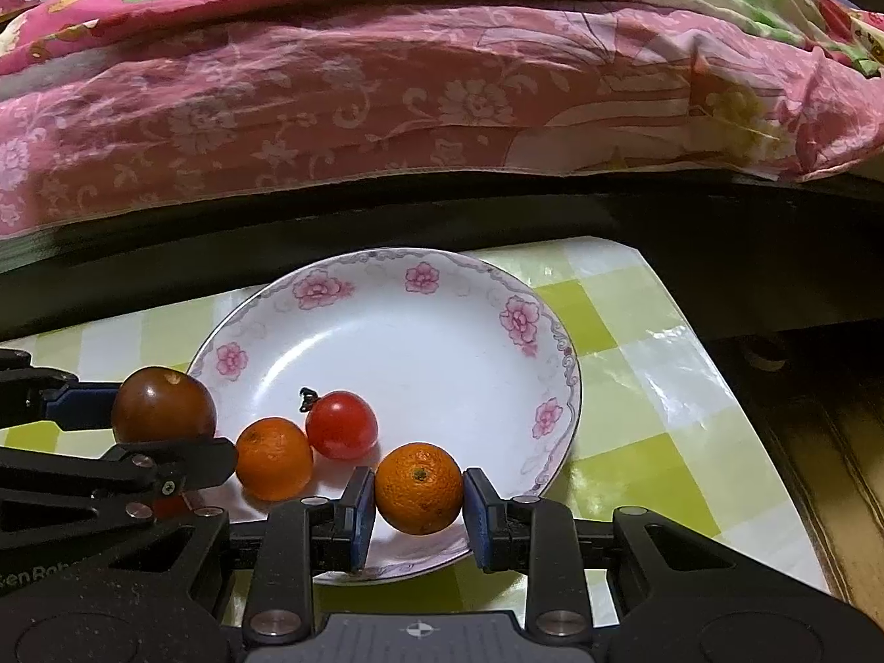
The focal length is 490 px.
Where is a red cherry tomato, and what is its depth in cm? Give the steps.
Pixel: (341, 421)
Opposite edges: (305, 424), (377, 424)
Size in the image = 377 - 305 = 72 px
Actual size: about 3.0 cm
Depth = focal length * actual size / size in the image = 490 * 3.0 / 72 = 20.4 cm
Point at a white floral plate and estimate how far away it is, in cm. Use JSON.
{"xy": [458, 356], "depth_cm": 24.7}
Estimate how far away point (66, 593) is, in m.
0.049
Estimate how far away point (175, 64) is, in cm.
23.9
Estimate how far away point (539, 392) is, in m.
0.212
